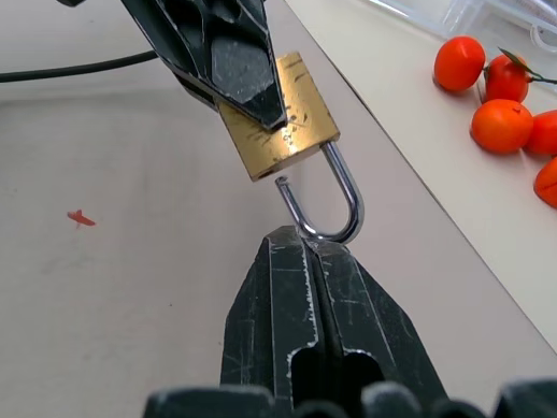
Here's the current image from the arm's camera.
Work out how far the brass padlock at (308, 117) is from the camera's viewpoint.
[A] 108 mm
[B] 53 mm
[A]
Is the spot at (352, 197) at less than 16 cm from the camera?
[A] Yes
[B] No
[A]
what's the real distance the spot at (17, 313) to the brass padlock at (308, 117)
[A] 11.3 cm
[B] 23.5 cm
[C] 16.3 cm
[C]
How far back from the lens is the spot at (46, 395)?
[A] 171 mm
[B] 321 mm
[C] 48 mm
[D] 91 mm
[A]
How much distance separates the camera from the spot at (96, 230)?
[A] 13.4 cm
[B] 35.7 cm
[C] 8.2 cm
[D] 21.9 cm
[D]
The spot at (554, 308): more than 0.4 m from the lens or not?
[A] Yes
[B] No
[B]
